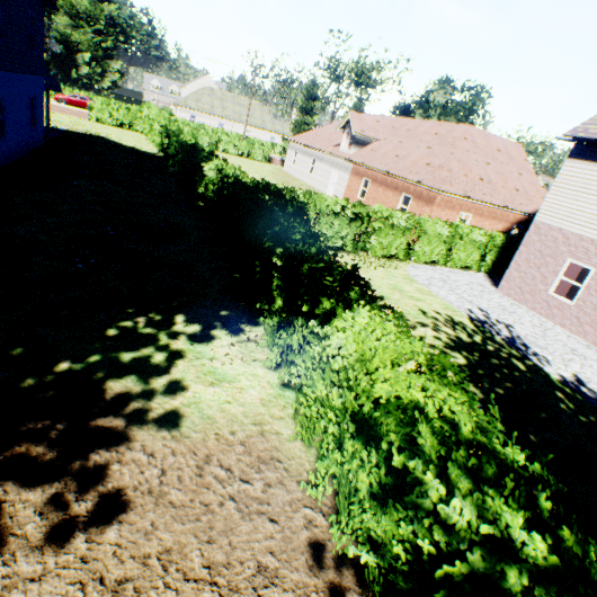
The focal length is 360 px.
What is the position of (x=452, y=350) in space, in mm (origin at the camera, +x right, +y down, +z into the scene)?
(4210, 1415, 10096)

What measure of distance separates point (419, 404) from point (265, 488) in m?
2.50

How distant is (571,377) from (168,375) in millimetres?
11020

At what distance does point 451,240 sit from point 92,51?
83.9 m

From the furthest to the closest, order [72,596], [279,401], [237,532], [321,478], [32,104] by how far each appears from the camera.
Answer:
[32,104], [279,401], [321,478], [237,532], [72,596]

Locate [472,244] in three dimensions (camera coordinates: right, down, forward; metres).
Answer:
(8.88, -2.78, 18.57)

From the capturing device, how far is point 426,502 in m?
2.80

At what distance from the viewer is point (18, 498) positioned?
3871mm

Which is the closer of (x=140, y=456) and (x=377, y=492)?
(x=377, y=492)

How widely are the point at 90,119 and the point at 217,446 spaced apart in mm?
41716

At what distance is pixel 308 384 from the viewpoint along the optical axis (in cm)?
550

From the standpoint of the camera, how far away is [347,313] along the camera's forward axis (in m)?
4.79

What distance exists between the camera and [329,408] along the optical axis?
4.86 m

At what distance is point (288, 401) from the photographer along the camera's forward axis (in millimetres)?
6414

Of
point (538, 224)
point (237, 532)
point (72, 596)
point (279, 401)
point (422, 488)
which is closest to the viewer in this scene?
point (422, 488)

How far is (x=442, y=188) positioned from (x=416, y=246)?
5.44 m

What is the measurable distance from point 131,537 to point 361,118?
3155 centimetres

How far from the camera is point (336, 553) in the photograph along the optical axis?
14.2 ft

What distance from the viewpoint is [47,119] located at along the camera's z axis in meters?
22.9

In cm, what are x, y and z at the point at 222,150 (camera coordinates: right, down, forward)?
(-906, -1763, 4176)

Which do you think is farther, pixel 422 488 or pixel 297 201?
pixel 297 201

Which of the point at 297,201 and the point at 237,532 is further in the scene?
the point at 297,201

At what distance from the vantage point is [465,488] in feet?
9.79
